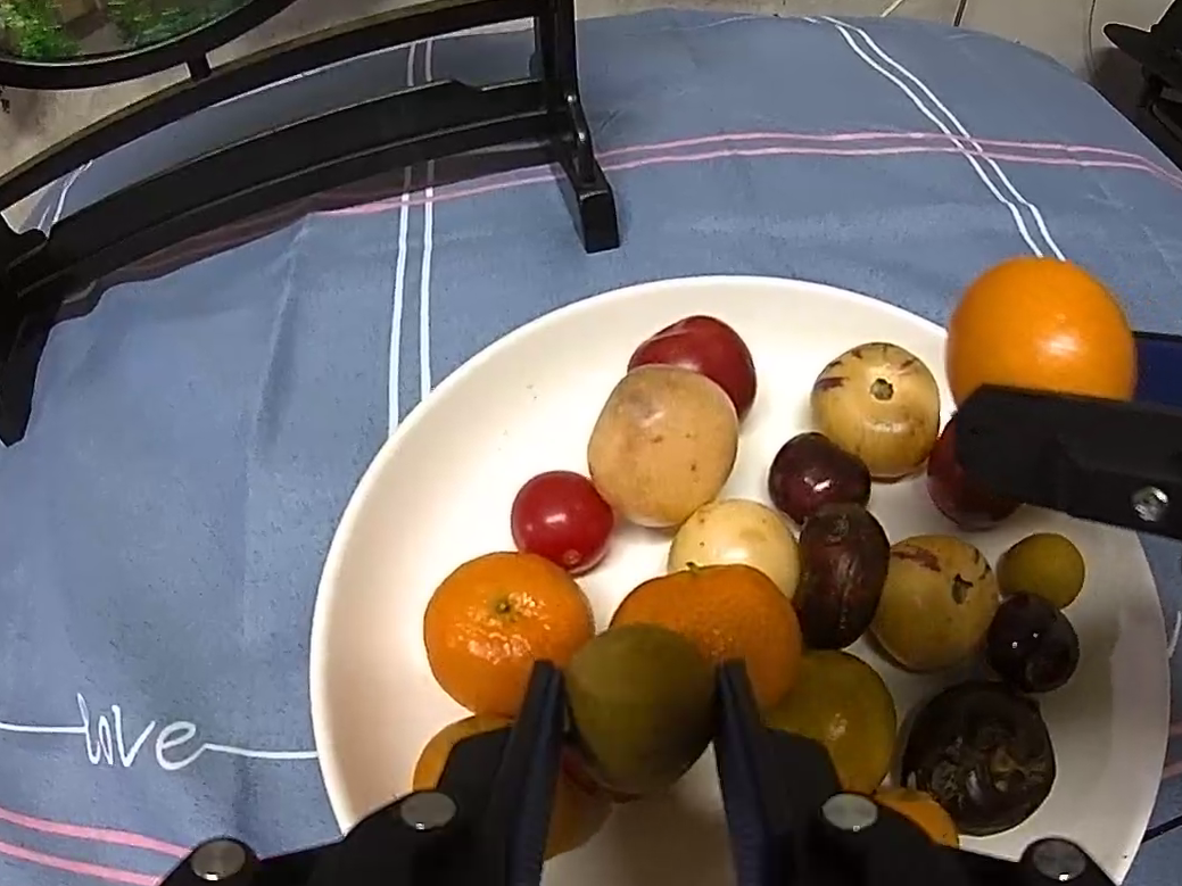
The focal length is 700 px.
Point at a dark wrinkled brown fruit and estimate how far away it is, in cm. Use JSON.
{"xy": [976, 754], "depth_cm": 15.9}
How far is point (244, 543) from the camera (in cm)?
22.6
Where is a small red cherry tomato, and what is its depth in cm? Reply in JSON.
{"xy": [563, 520], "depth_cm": 19.8}
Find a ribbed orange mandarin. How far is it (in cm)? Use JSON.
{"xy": [509, 630], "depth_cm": 16.8}
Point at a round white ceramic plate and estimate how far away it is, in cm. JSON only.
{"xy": [406, 520], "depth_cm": 20.6}
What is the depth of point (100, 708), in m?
0.19
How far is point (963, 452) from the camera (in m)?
0.10
